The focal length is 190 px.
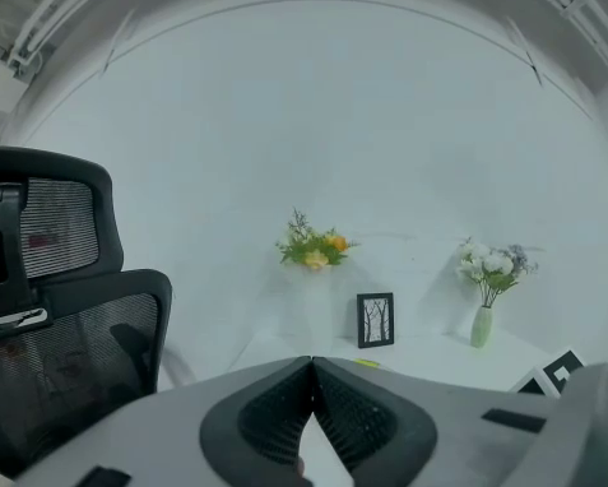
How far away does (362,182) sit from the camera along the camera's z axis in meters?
0.536

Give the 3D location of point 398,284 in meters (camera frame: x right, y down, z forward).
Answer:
(0.280, 0.120, 0.526)

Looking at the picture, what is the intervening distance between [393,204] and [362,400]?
21.83 inches

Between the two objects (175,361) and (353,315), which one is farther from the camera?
(175,361)

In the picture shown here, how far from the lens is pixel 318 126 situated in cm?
54.5

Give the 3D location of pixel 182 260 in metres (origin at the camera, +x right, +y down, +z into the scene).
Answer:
(-0.401, 0.051, 0.580)

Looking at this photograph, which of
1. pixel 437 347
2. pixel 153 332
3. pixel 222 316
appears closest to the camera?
pixel 153 332

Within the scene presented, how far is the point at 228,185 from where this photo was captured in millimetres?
566

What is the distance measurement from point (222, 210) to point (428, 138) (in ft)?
2.261

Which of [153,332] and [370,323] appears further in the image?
[370,323]

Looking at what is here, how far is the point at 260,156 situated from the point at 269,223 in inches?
8.25

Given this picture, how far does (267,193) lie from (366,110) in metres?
0.407

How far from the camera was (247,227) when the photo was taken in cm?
56.1

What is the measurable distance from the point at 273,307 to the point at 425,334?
0.495 m

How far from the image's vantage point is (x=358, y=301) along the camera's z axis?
1.648 ft

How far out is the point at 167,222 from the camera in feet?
1.919

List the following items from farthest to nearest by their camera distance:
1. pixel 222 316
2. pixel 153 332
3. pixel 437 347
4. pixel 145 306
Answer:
pixel 222 316
pixel 437 347
pixel 153 332
pixel 145 306

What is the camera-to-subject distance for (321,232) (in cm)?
54.3

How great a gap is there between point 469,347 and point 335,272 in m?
0.471

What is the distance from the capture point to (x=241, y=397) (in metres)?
0.060

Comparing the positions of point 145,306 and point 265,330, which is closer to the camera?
point 145,306

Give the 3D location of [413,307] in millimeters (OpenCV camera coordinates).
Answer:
(338, 194, 522)

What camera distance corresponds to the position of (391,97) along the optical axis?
527mm
